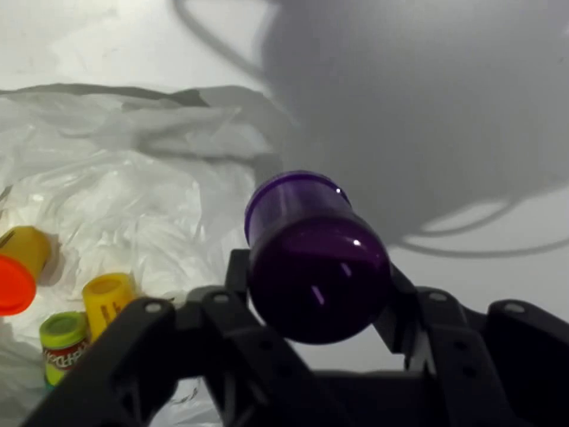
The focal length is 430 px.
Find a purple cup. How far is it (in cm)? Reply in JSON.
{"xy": [320, 273], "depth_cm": 13.0}
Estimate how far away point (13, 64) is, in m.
0.281
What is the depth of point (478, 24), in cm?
26.6
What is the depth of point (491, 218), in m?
0.336
